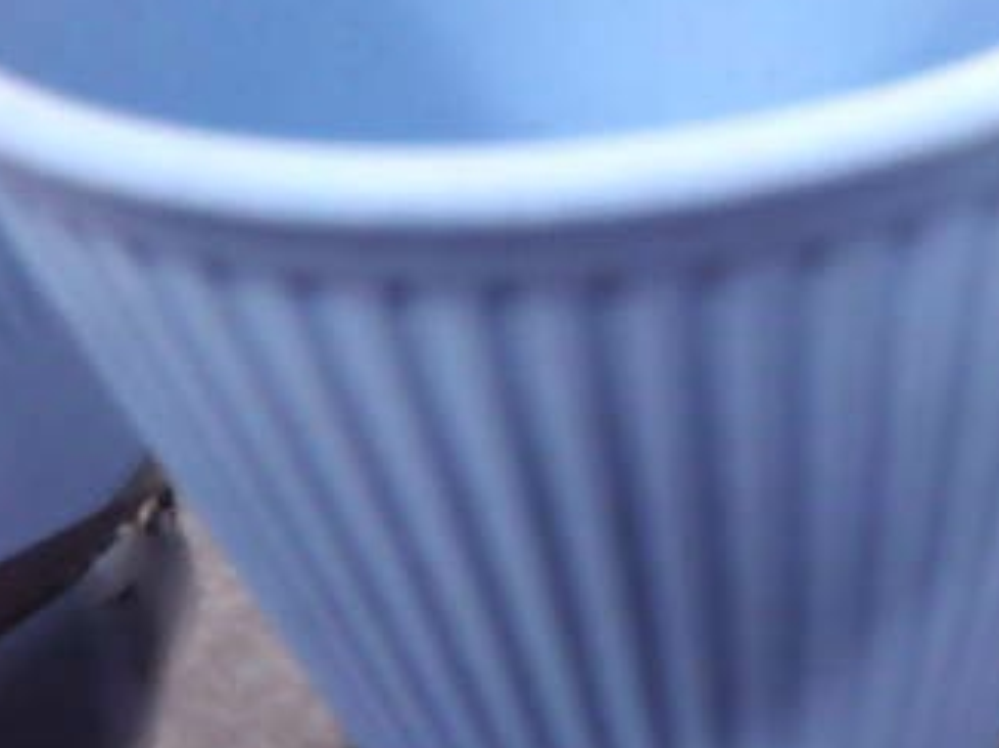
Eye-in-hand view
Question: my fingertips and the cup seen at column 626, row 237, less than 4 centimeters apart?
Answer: No.

